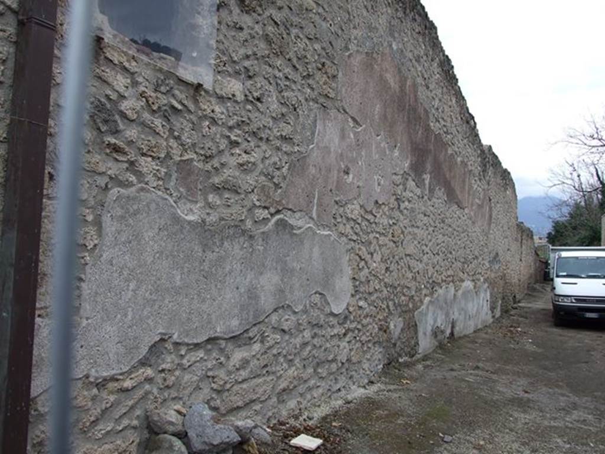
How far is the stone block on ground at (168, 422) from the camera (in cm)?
253.7
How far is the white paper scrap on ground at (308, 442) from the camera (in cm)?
318.8
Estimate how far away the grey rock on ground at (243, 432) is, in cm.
295.9
